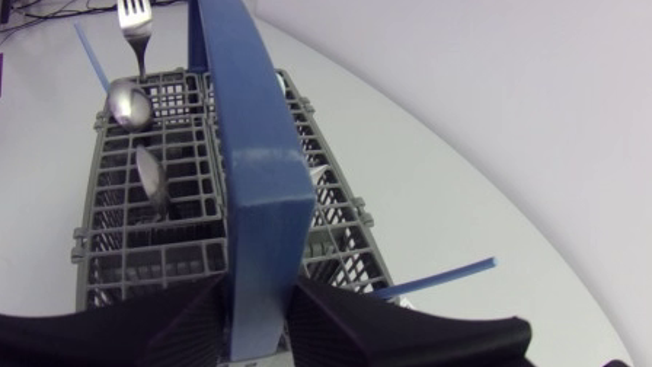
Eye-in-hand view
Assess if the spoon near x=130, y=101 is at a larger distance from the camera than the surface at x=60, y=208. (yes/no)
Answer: no
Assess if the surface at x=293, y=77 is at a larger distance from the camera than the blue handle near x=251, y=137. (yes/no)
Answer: yes
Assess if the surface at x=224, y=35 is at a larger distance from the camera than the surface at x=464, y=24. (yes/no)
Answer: no
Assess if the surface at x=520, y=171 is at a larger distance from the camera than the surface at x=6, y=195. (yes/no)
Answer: yes
